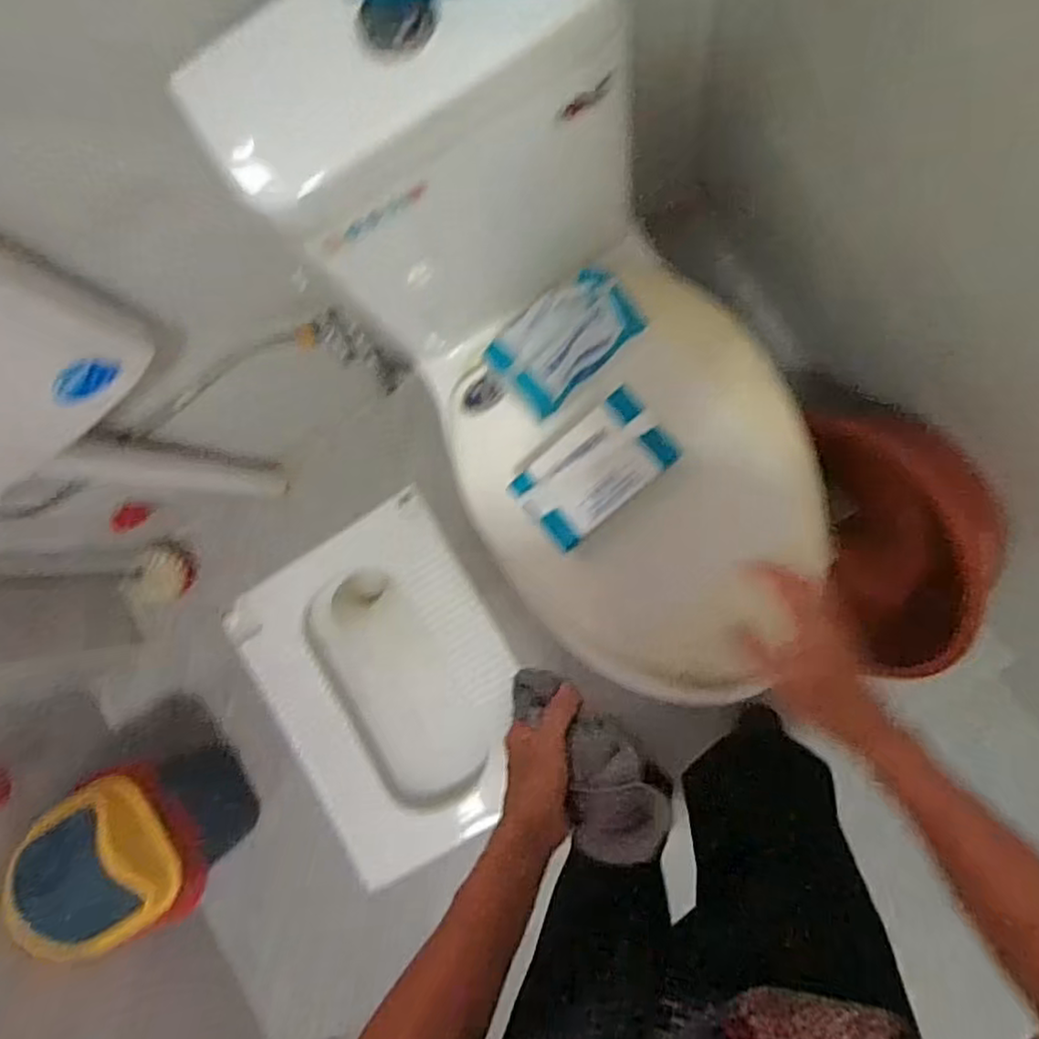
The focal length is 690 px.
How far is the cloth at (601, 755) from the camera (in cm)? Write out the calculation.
Edges: (513, 681), (663, 847)
True size ≈ 17.1 cm
Size in pixels = √((663 − 513)² + (847 − 681)²) = 224 px
Depth = focal length × true size ÷ size in pixels = 690 × 17.1 ÷ 224 = 52.7 cm
